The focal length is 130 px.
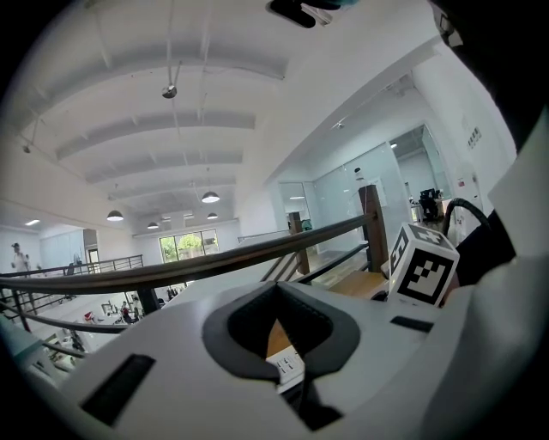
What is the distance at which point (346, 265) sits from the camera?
249.8 cm

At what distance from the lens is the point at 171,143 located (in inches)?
95.48

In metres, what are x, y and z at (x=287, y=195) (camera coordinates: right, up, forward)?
(0.393, 0.733, 3.825)

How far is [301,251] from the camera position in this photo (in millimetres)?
2240

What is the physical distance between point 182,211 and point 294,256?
544.8 centimetres

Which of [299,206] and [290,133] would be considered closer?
[290,133]

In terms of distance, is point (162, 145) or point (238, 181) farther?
point (238, 181)

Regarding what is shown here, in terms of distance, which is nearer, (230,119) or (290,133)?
(290,133)

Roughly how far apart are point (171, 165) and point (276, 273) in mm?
3989

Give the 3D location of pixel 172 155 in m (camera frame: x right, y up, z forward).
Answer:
(-2.829, 1.801, 2.821)

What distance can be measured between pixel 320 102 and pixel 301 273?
8.534 ft

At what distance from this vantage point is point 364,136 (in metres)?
2.289

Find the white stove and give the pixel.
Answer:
(288, 369)

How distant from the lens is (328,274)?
2360 mm

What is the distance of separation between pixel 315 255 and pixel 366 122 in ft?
12.156

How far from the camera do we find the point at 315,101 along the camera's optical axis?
49.22 inches

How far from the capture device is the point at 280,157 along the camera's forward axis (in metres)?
2.155

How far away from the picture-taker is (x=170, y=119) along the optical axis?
1.878 m
